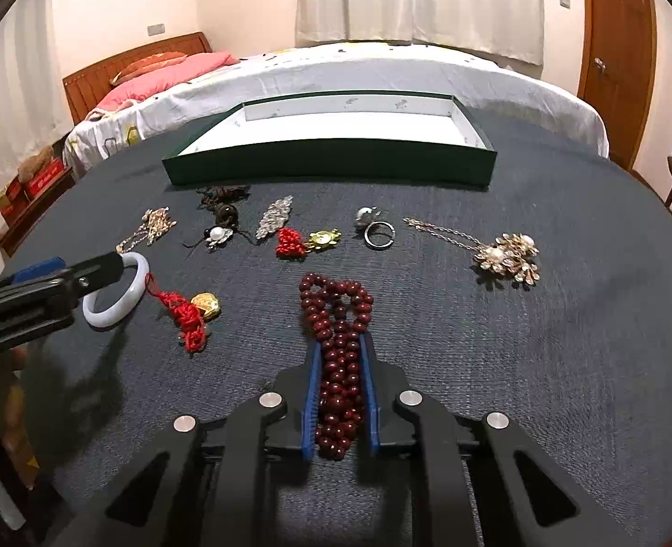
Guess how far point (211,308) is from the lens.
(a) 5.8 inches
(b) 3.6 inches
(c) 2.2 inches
a
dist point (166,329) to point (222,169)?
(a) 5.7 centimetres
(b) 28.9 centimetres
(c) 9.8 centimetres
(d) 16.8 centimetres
d
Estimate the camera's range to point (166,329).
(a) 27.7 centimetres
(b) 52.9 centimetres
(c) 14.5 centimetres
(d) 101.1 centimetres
c
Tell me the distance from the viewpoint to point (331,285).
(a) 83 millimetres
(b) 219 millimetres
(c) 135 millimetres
c
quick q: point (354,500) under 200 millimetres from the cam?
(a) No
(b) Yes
b
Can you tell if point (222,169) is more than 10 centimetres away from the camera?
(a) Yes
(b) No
a
